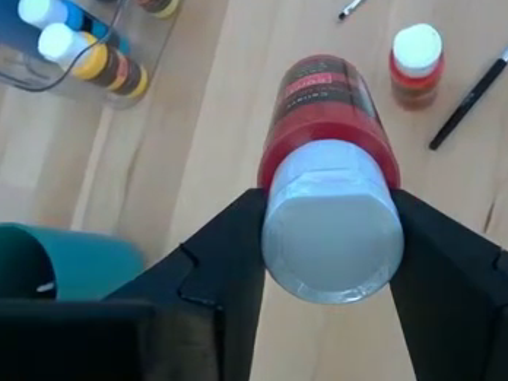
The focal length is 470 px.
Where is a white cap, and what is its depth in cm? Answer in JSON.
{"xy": [330, 229], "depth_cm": 8.7}
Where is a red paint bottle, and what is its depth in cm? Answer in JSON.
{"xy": [327, 168], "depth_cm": 9.1}
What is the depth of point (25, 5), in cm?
33.9
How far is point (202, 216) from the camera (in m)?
0.39
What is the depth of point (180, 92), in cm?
41.2
